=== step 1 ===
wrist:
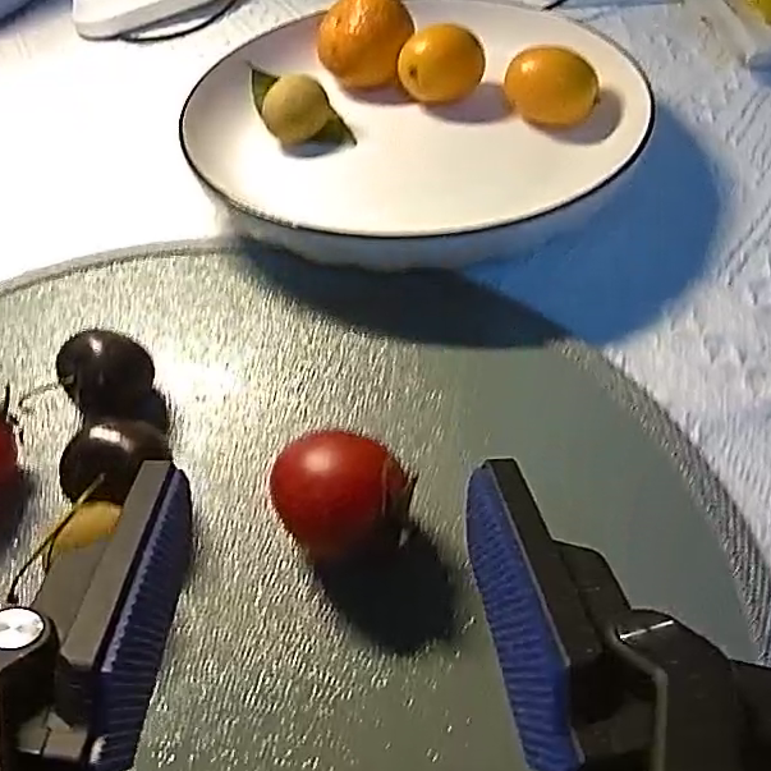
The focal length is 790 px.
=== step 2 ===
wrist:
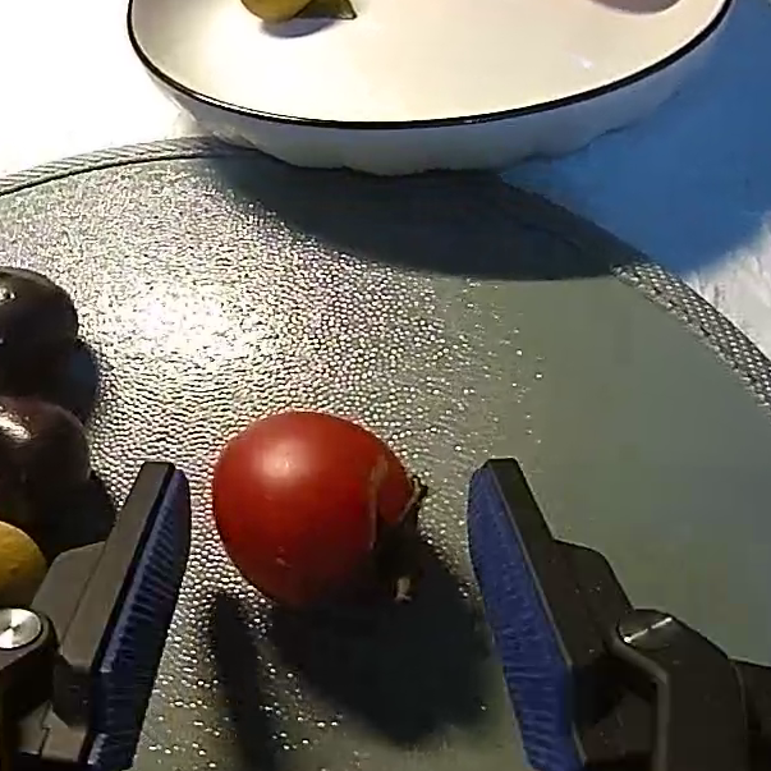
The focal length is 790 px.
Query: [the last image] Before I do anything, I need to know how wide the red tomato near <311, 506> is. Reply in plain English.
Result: Around 3.0 cm across.
